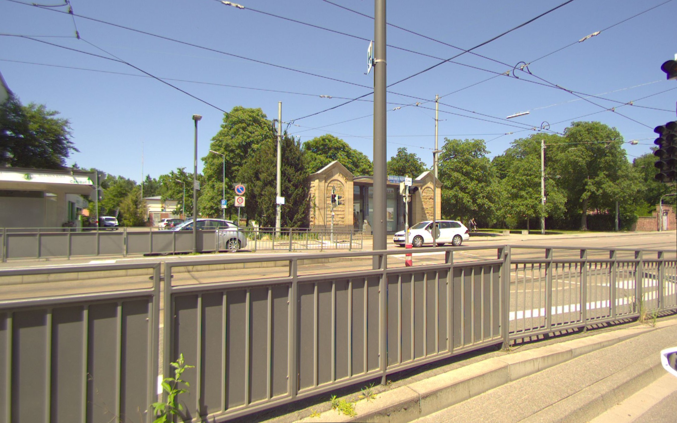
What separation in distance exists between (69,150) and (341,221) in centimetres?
2228

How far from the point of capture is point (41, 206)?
61.0 feet

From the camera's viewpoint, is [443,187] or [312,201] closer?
[312,201]

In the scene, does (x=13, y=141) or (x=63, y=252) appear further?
(x=13, y=141)

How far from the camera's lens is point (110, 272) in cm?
869

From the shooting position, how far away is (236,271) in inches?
379

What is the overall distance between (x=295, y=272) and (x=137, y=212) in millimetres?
65766

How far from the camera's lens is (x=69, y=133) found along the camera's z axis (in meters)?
26.9

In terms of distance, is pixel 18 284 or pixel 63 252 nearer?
pixel 18 284

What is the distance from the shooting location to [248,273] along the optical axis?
9.20 m

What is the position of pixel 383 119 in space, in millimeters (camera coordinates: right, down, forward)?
(325, -694, 2649)

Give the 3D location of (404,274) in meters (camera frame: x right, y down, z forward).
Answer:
(1.70, 1.55, 9.30)

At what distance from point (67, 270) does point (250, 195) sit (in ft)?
56.2

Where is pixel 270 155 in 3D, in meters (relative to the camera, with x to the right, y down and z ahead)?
(-4.85, -3.81, 23.78)

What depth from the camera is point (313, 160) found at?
42.9 metres

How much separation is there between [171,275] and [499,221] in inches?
2435

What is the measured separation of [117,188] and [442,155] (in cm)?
5878

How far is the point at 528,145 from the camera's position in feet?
165

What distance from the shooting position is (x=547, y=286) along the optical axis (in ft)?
23.8

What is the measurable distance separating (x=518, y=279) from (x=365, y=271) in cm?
386

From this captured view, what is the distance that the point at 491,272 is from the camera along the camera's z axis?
9.53 meters

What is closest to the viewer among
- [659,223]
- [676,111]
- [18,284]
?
[18,284]

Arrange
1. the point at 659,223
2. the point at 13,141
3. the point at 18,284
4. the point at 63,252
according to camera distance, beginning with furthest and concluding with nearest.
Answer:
the point at 659,223 → the point at 13,141 → the point at 63,252 → the point at 18,284
